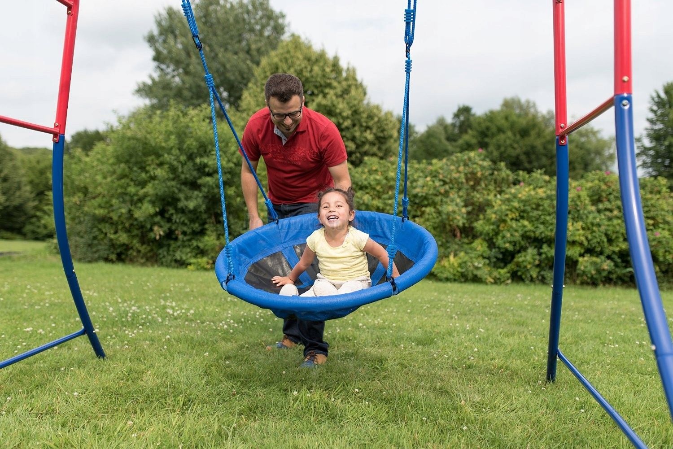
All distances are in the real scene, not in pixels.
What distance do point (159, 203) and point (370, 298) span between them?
27.9 ft

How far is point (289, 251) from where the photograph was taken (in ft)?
10.6

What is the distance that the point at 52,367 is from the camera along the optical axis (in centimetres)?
306

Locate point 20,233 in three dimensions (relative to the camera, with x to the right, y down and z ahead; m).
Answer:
(-14.98, 0.45, 22.75)

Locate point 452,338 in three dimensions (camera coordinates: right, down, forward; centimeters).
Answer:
(91, 89, 376)

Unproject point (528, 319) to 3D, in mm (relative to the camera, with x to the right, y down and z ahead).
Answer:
(1898, 939, 4734)

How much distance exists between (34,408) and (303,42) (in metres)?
14.6

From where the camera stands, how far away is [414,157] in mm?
26109

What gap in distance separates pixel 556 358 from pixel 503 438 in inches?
33.9

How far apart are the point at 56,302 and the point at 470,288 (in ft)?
17.8

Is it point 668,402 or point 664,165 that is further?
point 664,165

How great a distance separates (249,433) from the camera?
220 cm

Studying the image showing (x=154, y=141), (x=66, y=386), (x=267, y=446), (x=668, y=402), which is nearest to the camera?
(x=668, y=402)

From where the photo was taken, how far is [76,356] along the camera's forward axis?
3240mm

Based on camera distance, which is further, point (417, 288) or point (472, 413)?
point (417, 288)

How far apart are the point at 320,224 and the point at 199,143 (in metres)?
7.33

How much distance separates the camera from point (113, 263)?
10391mm

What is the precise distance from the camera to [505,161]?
2398cm

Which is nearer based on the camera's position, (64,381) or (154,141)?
(64,381)

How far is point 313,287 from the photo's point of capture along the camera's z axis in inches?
113

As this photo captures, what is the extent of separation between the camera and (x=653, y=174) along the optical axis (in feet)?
66.8

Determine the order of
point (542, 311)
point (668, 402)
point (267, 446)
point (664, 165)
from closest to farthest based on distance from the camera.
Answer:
point (668, 402) → point (267, 446) → point (542, 311) → point (664, 165)

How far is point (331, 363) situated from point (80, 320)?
269 centimetres
